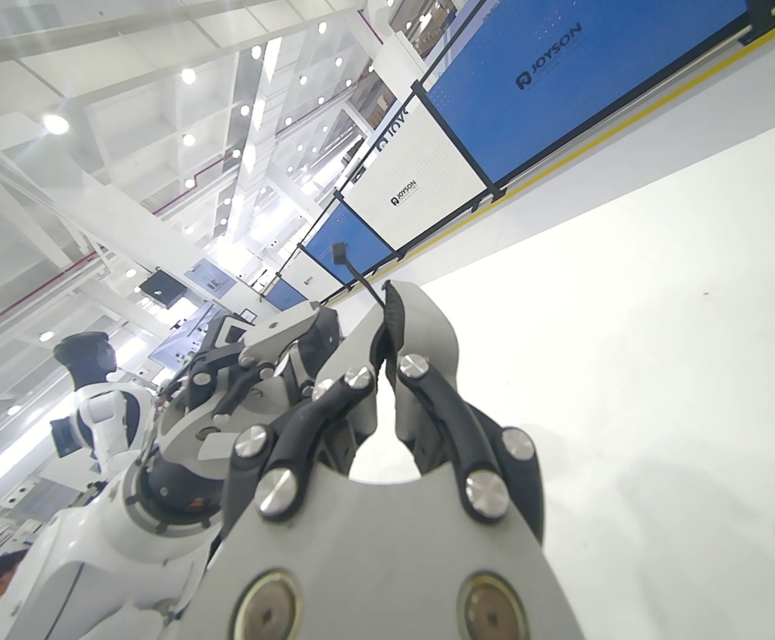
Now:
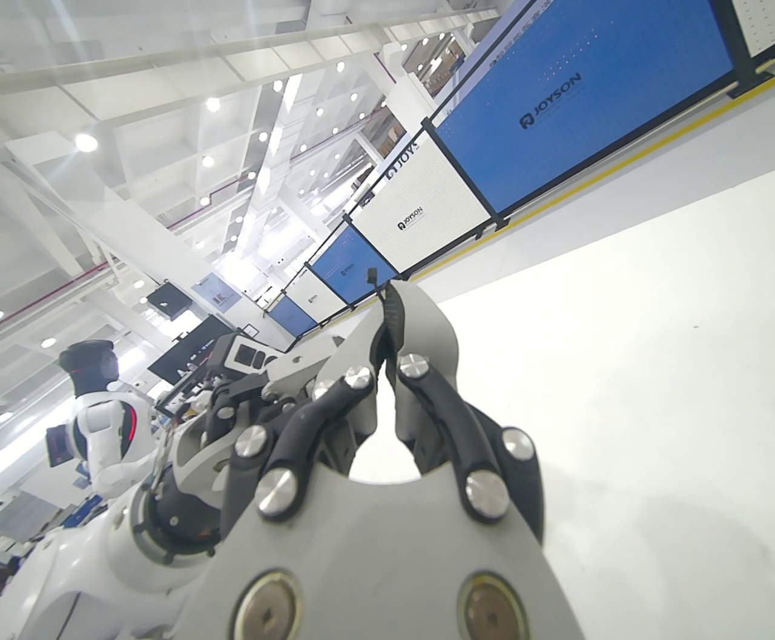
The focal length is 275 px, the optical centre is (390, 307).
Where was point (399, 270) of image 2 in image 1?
[395, 248]
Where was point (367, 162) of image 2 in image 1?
[357, 134]
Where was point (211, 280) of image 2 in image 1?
[203, 266]
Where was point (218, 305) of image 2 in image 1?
[214, 291]
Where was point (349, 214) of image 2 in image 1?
[340, 191]
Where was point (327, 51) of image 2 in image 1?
[307, 10]
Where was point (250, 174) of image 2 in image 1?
[235, 152]
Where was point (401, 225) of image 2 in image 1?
[394, 200]
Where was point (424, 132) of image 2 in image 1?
[414, 97]
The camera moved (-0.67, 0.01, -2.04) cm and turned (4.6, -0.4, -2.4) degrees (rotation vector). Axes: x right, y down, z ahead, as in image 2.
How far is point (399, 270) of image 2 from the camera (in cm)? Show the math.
Match in image 1: (395, 248)
Lens distortion: small
With the camera's turn undone = (395, 248) rotated by (-4.6, 0.4, 2.4) degrees = (399, 271)
Disparity in y = 271 − 270 = 1 px, too small to triangulate
Depth ≈ 329.6 cm
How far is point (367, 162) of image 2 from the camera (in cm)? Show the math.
Match in image 1: (357, 134)
Lens distortion: small
With the camera's turn undone = (357, 134) rotated by (-4.6, 0.4, 2.4) degrees = (367, 162)
Disparity in x = 367 − 367 = 0 px, too small to triangulate
Depth ≈ 788.8 cm
